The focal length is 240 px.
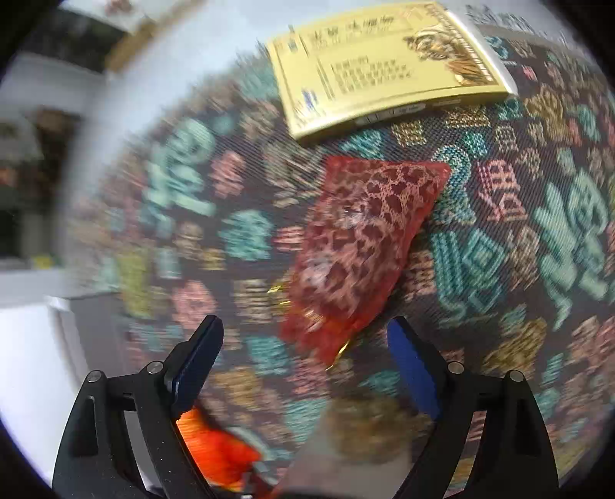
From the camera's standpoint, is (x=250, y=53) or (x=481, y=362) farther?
(x=250, y=53)

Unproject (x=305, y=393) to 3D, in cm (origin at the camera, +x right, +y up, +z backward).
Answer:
(0.2, -11.0, -16.4)

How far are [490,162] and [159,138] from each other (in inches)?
12.43

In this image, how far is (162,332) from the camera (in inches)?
8.86

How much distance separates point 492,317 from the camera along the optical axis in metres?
0.104

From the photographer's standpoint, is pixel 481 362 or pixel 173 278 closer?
pixel 481 362

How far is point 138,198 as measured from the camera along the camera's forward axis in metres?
0.233

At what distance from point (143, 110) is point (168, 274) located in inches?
9.79

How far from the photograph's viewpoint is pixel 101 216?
0.284 meters

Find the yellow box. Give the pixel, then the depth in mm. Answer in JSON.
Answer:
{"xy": [384, 65], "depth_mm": 107}

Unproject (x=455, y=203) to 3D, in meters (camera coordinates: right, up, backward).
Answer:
(0.086, 0.029, -0.113)

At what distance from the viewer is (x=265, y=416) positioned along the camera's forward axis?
0.592 ft

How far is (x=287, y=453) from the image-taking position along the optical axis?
0.575 feet

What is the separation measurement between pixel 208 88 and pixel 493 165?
0.853 feet

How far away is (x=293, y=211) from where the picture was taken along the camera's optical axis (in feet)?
0.527

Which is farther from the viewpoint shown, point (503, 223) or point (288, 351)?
point (288, 351)

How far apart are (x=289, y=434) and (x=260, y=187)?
0.716 ft

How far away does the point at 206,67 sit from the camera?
0.630 feet
